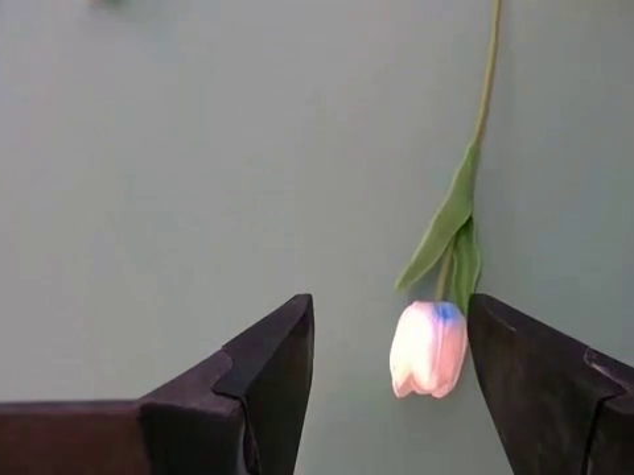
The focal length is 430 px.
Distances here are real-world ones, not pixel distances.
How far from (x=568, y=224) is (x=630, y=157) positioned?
0.183 ft

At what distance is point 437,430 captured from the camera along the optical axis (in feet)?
0.692

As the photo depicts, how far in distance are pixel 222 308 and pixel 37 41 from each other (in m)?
0.242

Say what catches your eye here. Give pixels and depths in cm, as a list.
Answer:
- white tulip (428,348): 19.3 cm

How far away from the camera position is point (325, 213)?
25.1cm

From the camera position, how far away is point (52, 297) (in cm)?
26.6

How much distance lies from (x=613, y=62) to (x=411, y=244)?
169 millimetres

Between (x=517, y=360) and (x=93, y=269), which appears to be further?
(x=93, y=269)

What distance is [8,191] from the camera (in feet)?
0.952

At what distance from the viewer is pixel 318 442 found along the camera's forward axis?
0.220 m

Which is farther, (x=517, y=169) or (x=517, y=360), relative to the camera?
(x=517, y=169)

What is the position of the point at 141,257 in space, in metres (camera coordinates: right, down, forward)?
(-0.103, 0.012, 0.263)

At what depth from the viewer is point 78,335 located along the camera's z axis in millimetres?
257

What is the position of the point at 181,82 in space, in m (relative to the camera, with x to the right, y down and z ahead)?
(-0.089, -0.103, 0.291)

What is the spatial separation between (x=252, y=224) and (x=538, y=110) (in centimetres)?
18.4

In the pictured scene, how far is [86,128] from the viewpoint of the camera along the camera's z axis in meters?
0.294

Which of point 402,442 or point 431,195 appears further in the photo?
point 431,195

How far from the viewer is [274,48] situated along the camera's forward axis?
287mm
